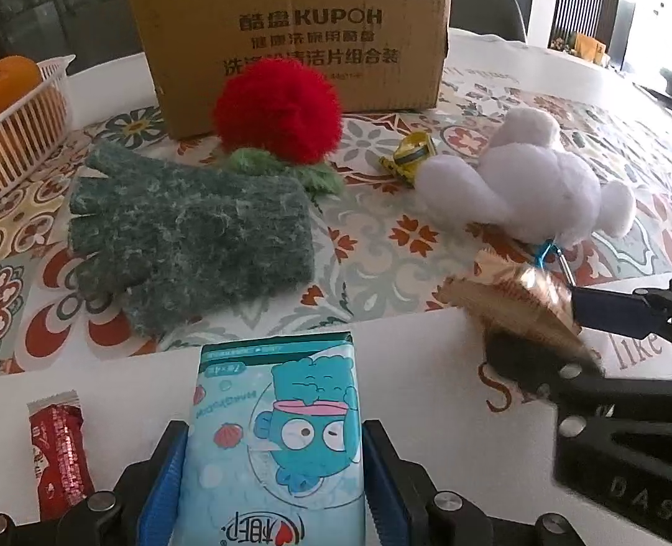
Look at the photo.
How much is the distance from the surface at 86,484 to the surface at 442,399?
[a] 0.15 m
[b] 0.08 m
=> a
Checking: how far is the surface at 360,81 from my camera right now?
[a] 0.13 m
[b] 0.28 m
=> b
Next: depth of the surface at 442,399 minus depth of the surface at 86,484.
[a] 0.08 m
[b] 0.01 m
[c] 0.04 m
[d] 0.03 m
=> c
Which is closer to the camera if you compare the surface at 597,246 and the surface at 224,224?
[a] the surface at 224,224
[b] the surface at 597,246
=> a
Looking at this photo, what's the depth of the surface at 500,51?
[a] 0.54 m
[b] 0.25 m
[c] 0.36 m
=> a
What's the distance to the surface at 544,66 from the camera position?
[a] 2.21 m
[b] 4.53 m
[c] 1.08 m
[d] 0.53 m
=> d
